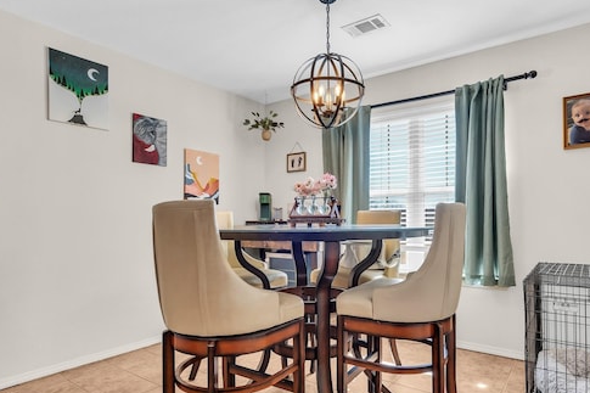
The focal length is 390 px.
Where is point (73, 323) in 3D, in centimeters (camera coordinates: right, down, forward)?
(-164, 94, 289)

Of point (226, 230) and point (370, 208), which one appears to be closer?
point (226, 230)

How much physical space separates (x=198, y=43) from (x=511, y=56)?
2450 millimetres

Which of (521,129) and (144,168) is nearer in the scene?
(521,129)

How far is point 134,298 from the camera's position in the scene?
10.8 ft

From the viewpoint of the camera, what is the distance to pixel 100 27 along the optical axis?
9.61 ft

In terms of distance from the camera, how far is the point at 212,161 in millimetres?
4052

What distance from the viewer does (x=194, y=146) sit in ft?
12.8

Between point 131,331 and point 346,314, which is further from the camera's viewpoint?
point 131,331

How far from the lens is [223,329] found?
4.64 feet

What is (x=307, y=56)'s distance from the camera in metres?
3.39

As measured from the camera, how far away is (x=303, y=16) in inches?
108

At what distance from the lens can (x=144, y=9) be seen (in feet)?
8.81

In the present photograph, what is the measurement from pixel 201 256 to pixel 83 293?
6.85 ft

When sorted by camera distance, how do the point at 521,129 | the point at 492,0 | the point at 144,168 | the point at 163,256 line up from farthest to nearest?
1. the point at 144,168
2. the point at 521,129
3. the point at 492,0
4. the point at 163,256

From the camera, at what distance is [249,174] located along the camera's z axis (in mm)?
4495

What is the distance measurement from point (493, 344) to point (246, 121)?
320 cm

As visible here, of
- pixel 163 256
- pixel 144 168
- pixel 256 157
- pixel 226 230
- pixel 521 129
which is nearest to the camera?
pixel 163 256

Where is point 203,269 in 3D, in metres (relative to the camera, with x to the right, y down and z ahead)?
(-0.33, 0.27, 1.40)

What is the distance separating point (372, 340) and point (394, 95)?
2343 millimetres

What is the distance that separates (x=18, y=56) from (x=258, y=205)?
2536mm

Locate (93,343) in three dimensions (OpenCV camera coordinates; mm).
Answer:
(-1552, 1140, 2988)

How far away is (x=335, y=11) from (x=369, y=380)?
2.37 m
